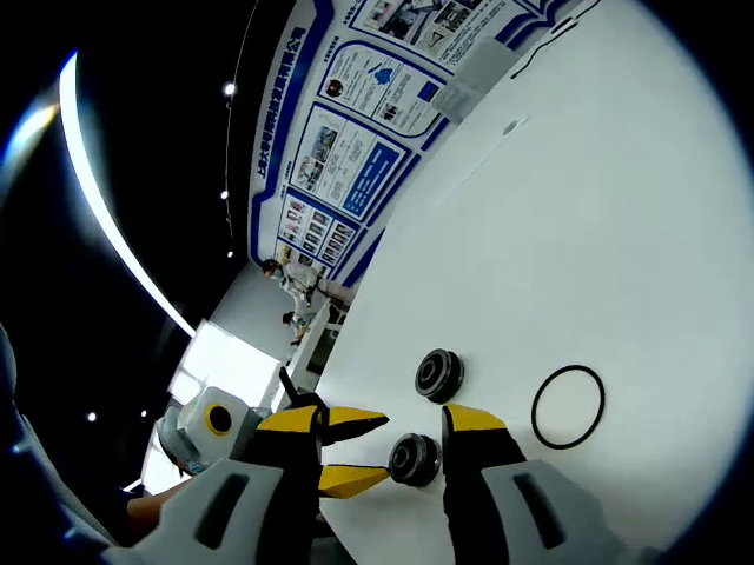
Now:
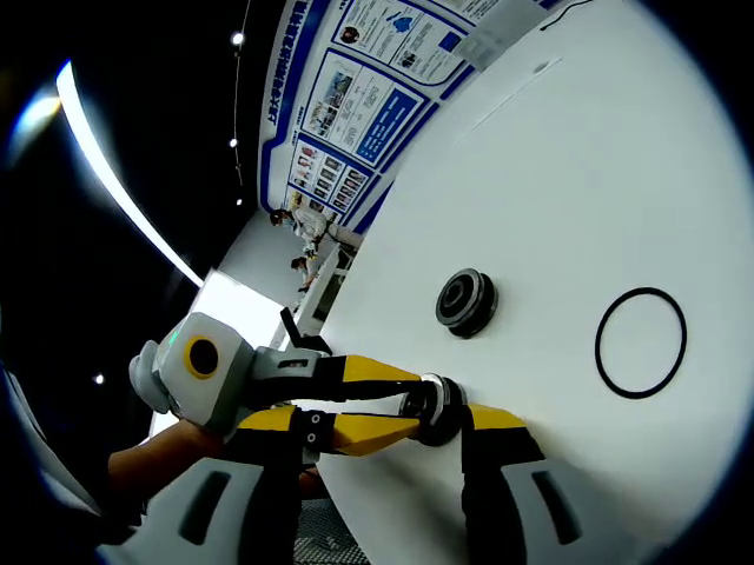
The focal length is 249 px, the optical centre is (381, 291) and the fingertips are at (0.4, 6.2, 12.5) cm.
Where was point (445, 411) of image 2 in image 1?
[423, 461]
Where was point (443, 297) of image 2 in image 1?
[420, 373]
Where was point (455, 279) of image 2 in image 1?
[428, 358]
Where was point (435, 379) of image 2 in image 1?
[414, 437]
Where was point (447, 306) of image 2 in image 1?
[423, 380]
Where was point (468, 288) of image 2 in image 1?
[438, 367]
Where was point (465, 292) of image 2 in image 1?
[436, 369]
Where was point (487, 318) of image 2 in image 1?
[455, 388]
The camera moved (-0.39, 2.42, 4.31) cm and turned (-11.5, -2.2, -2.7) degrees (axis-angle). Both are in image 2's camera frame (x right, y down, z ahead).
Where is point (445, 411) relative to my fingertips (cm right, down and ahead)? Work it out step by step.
Same point in image 1: (423, 461)
Lens distortion: significant, but it mostly cancels in the depth
With the camera's turn undone = (423, 461) rotated by (11.5, 2.2, 2.7) degrees = (422, 398)
Parallax in x = 422 - 445 = -23 px
Pixels from centre = 422 - 381 = 41 px
Depth = (focal length × move right - pixels from centre × move ahead) / parallax = (249 × (-0.39) - 41 × 4.31) / (-23) = (-97.11 - 176.71) / (-23) = -273.82 / (-23) = 11.9 cm
Right of the camera ≈ 3.4 cm
Down from the camera ≈ 6.4 cm
From the fingertips = (right, down, depth) - fingertips = (3.4, 6.4, 11.9) - (0.4, 6.2, 12.5) = (3.0, 0.2, -0.6) cm
Would the fingertips close on that exact spot? maybe
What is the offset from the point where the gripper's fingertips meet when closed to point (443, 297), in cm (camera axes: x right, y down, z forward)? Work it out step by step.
Same point in image 1: (420, 373)
Lens distortion: too large to triangulate
Estimated depth ≈ 16.6 cm
Right of the camera = (x - centre x) × depth / focal length = (443 - 381) × 16.6 / 249 = 4.1 cm
Down from the camera = (y - centre y) × depth / focal length = (297 - 291) × 16.6 / 249 = 0.4 cm
From the fingertips = (right, down, depth) - fingertips = (4.1, 0.4, 16.6) - (0.4, 6.2, 12.5) = (3.7, -5.8, 4.1) cm
Would the fingertips close on that exact spot? no
